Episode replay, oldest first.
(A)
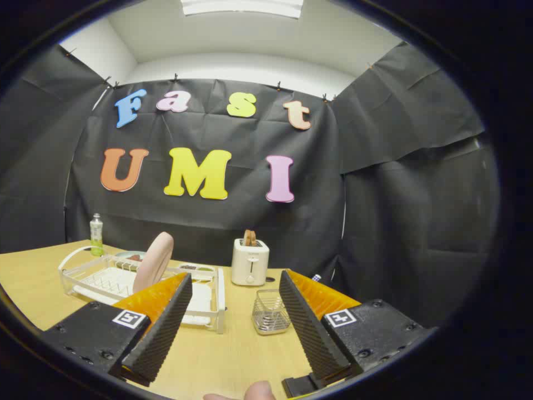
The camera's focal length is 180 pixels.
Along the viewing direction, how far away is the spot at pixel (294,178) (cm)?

103.4 cm

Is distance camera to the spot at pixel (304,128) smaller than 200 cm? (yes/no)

yes

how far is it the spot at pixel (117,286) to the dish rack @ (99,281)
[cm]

7.7 cm

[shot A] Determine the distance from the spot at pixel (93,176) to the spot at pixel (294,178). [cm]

126.2 cm

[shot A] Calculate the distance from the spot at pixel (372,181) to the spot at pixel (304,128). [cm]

59.8 cm

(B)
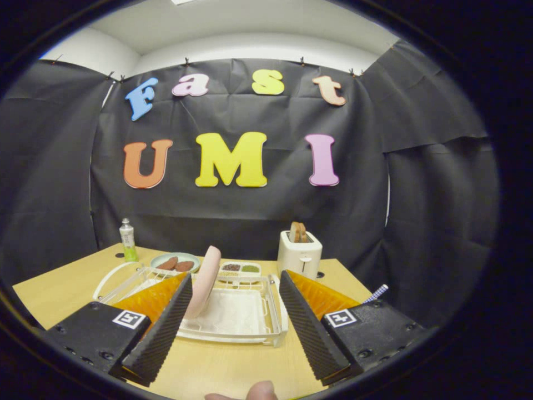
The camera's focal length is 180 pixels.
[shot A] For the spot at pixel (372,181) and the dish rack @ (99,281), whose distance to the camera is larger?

the spot at pixel (372,181)

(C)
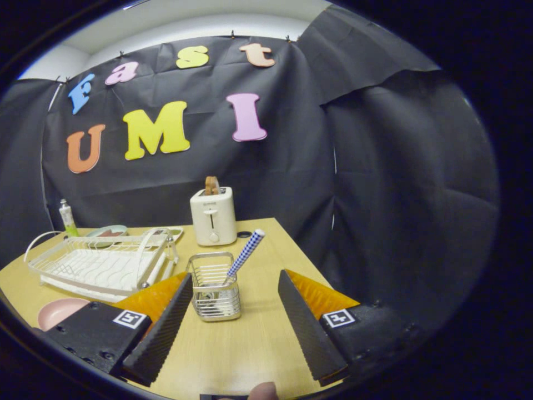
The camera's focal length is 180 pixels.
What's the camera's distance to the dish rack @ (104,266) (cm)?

28.8 cm

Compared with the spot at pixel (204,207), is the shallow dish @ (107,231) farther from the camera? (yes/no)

yes

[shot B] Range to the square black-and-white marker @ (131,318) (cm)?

4.7 cm

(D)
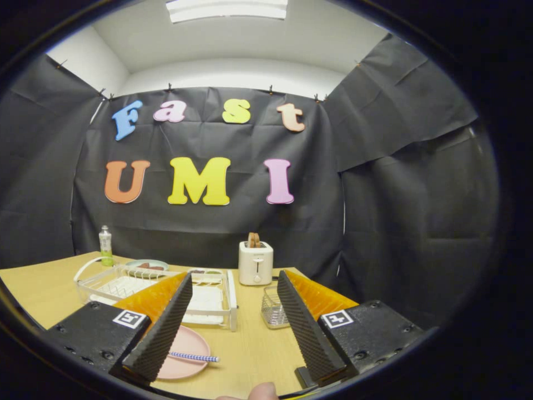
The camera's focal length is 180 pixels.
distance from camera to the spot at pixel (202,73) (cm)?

105.0 cm

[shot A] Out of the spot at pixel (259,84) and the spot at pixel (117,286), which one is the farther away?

the spot at pixel (259,84)

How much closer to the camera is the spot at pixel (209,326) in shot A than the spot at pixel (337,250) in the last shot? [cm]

76.2 cm

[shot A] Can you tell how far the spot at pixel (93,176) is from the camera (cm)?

70.0 cm

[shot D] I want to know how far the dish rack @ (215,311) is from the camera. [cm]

28.5 cm

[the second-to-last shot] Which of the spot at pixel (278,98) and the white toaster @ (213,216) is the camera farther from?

the spot at pixel (278,98)

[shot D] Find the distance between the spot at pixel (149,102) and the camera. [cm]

90.1 cm

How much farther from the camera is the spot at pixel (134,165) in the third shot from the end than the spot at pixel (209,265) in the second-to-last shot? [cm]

38.5 cm

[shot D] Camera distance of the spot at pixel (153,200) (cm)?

85.5 cm

